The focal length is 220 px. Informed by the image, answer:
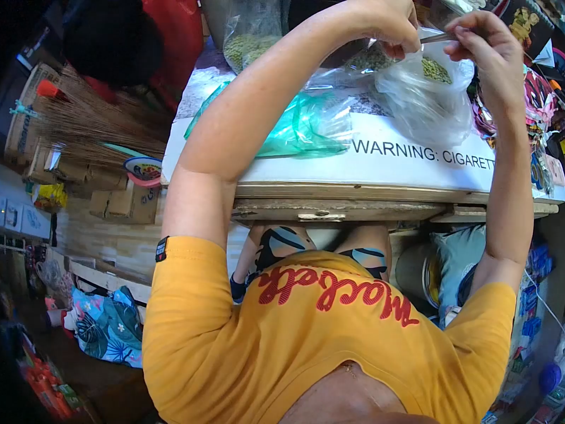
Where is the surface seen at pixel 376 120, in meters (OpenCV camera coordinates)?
(0.133, -0.134, 0.274)

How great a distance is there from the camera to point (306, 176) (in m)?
0.27

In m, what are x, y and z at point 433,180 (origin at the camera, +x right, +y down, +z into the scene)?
(0.214, -0.046, 0.253)

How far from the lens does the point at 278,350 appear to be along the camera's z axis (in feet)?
0.53

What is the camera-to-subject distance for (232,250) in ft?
3.36

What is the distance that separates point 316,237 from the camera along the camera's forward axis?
1.02 m

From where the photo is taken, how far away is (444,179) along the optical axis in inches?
9.86

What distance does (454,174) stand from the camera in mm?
249

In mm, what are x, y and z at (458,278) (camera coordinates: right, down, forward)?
(506, 200, 457)

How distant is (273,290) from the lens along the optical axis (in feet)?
0.83

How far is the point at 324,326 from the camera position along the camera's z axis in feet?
0.69

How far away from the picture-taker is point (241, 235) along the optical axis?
1048mm

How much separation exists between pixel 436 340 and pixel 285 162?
0.29 metres

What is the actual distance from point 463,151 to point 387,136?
0.481 ft
